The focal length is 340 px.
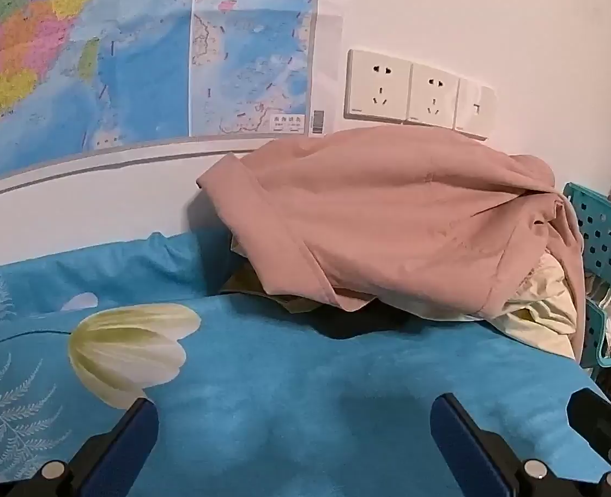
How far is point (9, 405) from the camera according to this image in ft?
0.56

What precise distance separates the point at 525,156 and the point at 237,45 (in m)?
0.45

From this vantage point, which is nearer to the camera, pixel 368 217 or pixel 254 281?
pixel 368 217

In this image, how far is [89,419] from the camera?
0.608ft

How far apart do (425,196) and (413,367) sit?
163 millimetres

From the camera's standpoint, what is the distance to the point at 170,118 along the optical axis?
315mm

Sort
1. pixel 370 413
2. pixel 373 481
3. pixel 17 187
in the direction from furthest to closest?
pixel 17 187 > pixel 370 413 > pixel 373 481

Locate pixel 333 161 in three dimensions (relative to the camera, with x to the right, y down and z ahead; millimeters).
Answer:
(26, -81, 303)

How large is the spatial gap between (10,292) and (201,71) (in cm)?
33.4

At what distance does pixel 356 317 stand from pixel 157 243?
9.00 inches

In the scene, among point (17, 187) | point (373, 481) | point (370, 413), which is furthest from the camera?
point (17, 187)

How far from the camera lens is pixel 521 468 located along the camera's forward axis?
2.32 inches

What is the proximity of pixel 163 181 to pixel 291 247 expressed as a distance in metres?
0.18

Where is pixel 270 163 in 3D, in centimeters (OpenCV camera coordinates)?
(-3.2, -8.2, 31.5)

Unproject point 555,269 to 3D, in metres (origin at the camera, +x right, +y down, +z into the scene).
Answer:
(0.270, 0.009, 0.291)

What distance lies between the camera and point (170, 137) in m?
0.32

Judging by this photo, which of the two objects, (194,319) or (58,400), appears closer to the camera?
(58,400)

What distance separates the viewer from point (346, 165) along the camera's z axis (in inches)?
11.90

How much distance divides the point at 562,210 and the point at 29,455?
1.905 feet

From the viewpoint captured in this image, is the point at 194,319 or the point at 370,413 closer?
the point at 370,413

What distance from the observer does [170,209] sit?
1.174 feet

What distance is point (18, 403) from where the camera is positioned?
0.18 metres

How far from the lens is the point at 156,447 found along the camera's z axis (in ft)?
0.60
